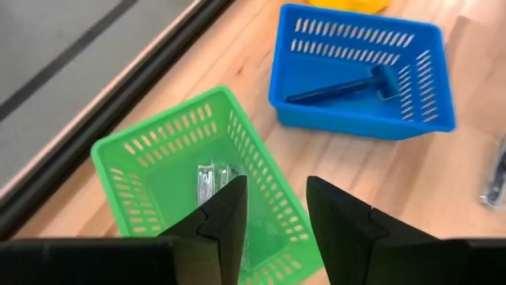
From the point of view of a person staring straight into this camera, is the blue basket at (334, 43) toward their left or right?
Answer:
Left
Want the blue basket at (334, 43) farther from the image centre? Push it from which side, right or left?
Answer:
Left
Would a gripper entering from the right border of the photo reach the green basket at (148, 157) sooner than one entering from the left border?
Answer:
No
